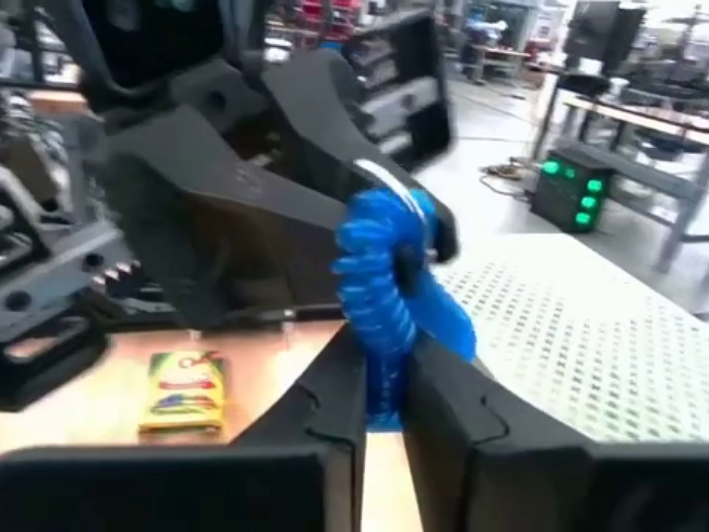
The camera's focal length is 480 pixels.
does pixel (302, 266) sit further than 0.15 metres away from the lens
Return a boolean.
False

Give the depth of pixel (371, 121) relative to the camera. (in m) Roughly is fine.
0.17 metres

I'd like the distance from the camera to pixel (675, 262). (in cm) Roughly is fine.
314 centimetres

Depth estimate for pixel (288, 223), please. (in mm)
103 millimetres

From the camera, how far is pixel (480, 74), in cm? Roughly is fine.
527 centimetres

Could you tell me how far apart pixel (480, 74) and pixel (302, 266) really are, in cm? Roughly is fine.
574 centimetres

